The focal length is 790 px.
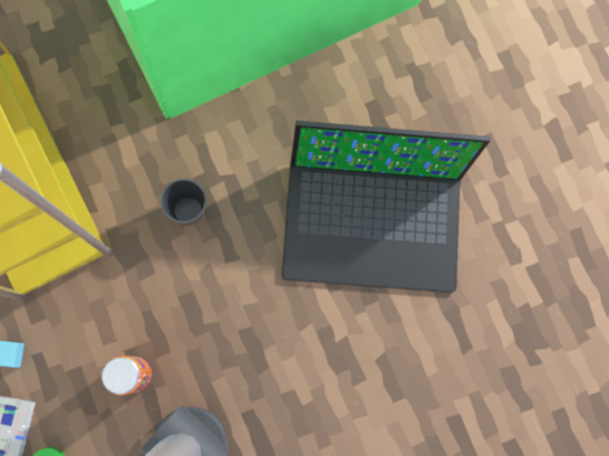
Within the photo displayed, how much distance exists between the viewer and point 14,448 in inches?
51.07

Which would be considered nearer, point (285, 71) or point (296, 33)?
point (296, 33)

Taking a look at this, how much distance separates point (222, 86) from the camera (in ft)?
4.60

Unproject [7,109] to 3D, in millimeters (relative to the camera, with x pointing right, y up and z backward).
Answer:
(-450, 181, -1200)

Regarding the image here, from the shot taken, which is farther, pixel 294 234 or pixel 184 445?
pixel 294 234

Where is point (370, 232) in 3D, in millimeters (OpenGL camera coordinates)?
(116, -9, -1403)

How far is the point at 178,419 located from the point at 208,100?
572 millimetres

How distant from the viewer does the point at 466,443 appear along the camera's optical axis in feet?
4.47

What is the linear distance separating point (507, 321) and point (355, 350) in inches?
10.86

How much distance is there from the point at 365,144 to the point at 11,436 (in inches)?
29.67

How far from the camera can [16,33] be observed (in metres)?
1.44

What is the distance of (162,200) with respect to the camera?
4.317 feet

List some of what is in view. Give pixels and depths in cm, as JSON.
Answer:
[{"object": "laptop", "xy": [375, 205], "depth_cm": 141.2}, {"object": "cube", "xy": [6, 354], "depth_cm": 130.6}, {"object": "cup", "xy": [184, 201], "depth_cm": 140.3}, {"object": "jar", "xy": [126, 375], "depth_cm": 121.5}]

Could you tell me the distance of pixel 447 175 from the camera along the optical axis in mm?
1411

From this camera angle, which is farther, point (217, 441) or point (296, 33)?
point (296, 33)

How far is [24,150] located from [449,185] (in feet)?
2.37

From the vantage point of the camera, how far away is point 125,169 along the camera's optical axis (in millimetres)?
1411

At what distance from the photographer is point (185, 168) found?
1417mm
